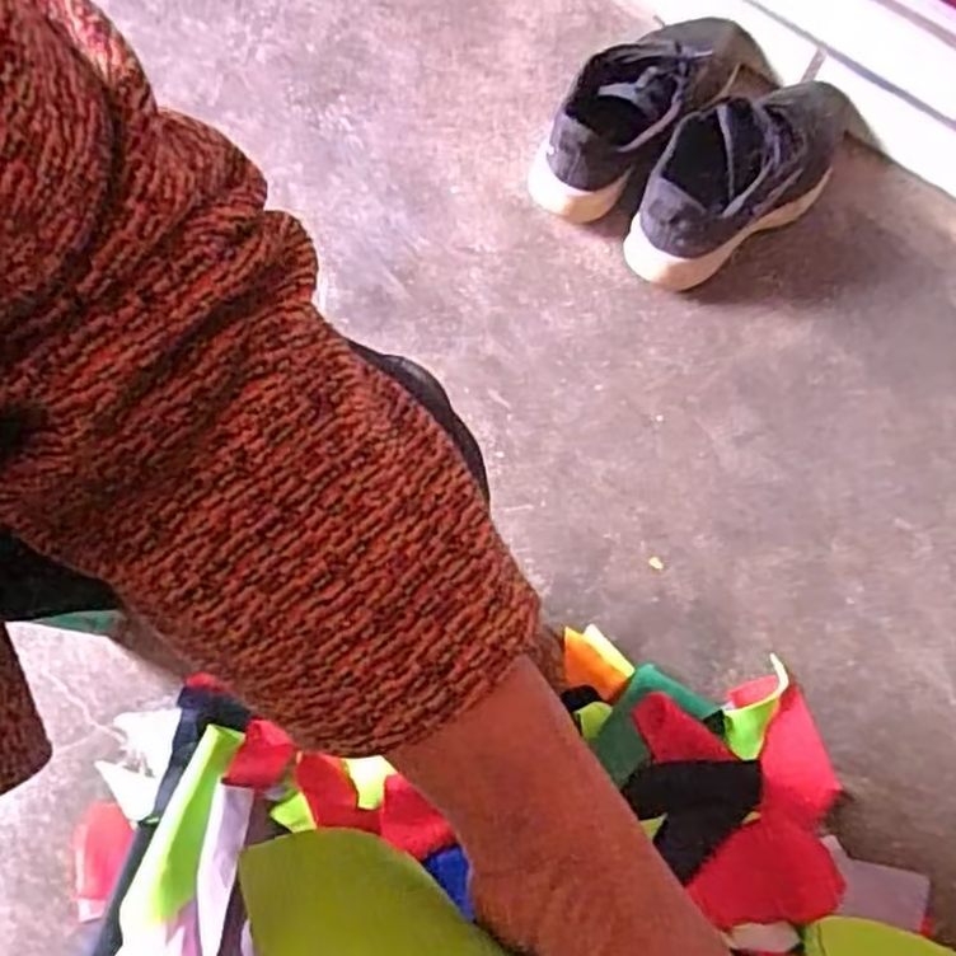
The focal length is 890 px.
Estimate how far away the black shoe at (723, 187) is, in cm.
82.5
